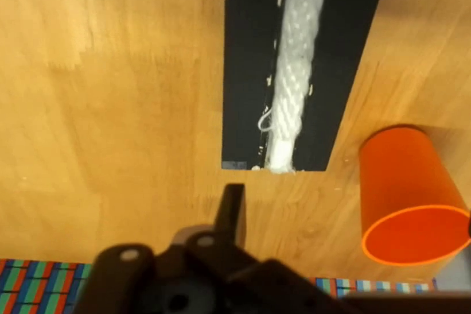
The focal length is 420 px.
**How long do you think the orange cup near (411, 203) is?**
10.3cm

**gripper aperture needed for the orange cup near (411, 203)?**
6.7cm

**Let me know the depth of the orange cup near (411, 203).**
26.2cm

